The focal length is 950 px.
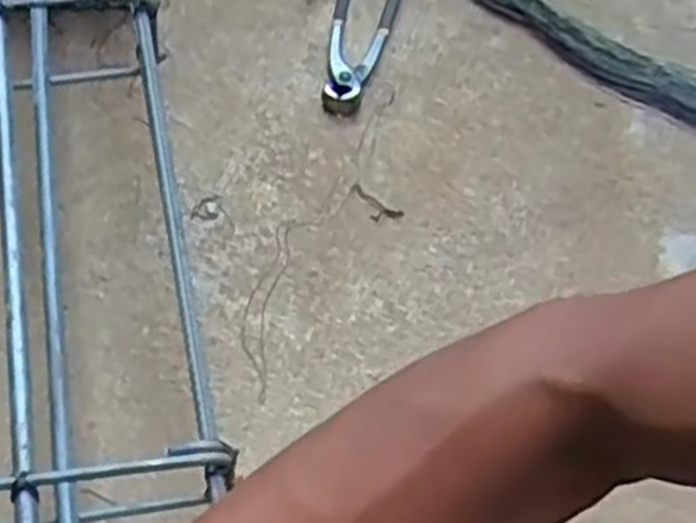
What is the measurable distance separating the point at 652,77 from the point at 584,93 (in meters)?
0.07

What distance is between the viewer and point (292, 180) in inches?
28.41

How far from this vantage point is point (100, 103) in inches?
29.20

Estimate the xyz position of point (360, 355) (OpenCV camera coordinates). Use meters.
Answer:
(0.008, 0.064, 0.645)

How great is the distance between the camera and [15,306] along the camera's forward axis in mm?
477

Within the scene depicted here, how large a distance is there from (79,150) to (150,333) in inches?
6.55

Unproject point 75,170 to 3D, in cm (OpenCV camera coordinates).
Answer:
(-20.3, -6.8, 70.1)

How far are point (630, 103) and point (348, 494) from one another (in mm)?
595

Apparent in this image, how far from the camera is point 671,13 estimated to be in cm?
86.5

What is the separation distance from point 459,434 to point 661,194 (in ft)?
1.69

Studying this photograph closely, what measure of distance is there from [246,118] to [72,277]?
0.19 m

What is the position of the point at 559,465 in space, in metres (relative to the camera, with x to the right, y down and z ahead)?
(0.068, 0.066, 0.305)

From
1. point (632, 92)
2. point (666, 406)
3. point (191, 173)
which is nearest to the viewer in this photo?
point (666, 406)

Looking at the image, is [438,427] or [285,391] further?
[285,391]

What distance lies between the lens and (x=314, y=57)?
797 mm

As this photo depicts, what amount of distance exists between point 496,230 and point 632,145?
143 millimetres

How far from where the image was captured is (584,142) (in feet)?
2.51

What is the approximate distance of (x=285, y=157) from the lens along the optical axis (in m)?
0.73

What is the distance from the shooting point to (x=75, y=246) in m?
0.66

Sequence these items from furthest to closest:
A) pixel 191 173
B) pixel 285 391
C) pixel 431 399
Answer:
1. pixel 191 173
2. pixel 285 391
3. pixel 431 399

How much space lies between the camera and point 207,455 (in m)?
0.44

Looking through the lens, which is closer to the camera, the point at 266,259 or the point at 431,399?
the point at 431,399

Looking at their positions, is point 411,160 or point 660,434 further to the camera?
point 411,160
